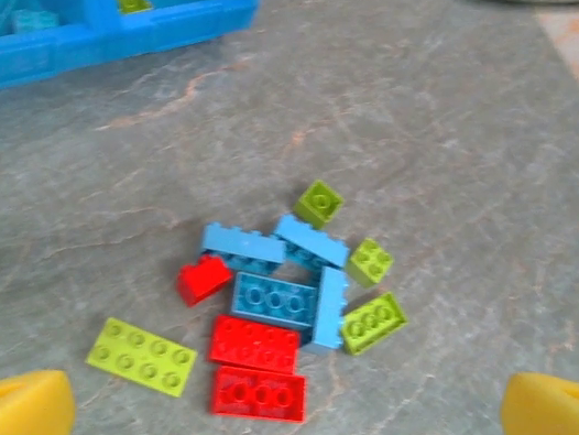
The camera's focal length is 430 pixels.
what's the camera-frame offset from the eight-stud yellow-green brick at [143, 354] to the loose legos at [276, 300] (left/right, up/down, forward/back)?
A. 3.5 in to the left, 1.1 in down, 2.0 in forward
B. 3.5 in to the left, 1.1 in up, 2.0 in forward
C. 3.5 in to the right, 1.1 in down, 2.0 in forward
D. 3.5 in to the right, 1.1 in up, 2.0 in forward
D
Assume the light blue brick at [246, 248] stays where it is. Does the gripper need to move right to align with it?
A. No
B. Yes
A
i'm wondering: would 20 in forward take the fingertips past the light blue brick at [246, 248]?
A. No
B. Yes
B
